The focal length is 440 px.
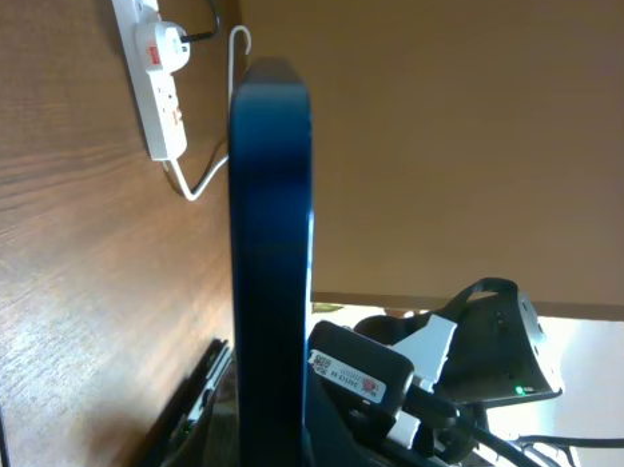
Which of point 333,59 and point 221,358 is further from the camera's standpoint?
point 333,59

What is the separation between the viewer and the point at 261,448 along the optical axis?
0.209 ft

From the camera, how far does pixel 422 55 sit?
84.0cm

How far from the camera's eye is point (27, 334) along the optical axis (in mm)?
319

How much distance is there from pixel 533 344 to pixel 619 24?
806 mm

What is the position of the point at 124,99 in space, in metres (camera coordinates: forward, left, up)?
(0.452, 0.203, 0.145)

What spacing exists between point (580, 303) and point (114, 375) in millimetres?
921

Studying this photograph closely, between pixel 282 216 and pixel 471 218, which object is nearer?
pixel 282 216

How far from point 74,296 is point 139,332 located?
0.120 meters

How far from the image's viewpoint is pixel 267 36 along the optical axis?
0.872 metres

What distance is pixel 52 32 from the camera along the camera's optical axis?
350 millimetres

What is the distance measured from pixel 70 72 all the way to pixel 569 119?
842 millimetres

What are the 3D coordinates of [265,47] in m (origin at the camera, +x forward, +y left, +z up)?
(0.879, 0.097, 0.381)

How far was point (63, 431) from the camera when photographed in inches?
14.00

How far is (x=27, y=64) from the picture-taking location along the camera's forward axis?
322mm

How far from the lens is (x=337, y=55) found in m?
0.862

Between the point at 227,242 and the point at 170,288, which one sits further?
the point at 227,242

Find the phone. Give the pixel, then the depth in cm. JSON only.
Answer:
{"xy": [273, 231], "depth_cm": 5.6}
